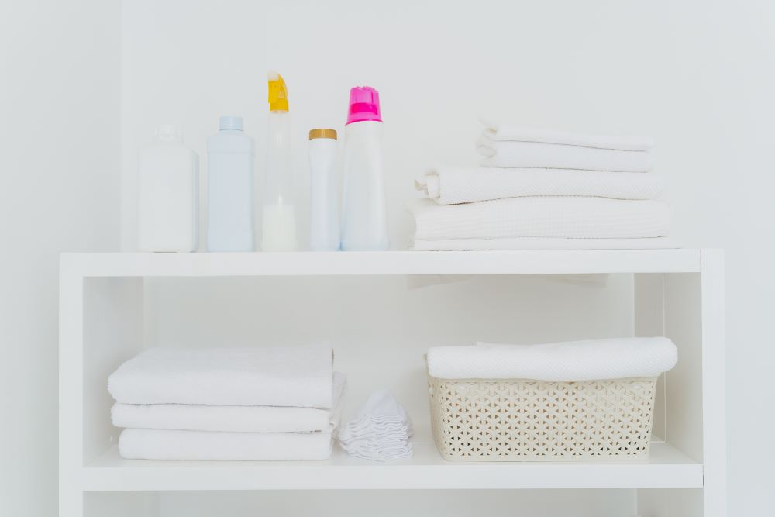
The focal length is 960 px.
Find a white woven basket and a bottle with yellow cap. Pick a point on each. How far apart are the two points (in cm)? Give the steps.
White woven basket: pixel (542, 419), depth ~ 144.2 cm
Bottle with yellow cap: pixel (278, 174), depth ~ 149.0 cm
Difference in the image plane ~ 54.5 cm
Depth difference = 149.0 - 144.2 = 4.8 cm
Distance = sqrt(difference in the image plane**2 + depth difference**2) = sqrt(54.5**2 + 4.8**2) = 54.7 cm
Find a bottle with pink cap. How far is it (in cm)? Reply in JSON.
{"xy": [363, 174], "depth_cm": 149.0}
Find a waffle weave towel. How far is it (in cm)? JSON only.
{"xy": [556, 360], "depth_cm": 140.5}
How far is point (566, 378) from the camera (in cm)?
140.8
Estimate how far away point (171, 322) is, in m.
1.77
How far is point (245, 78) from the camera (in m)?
1.78
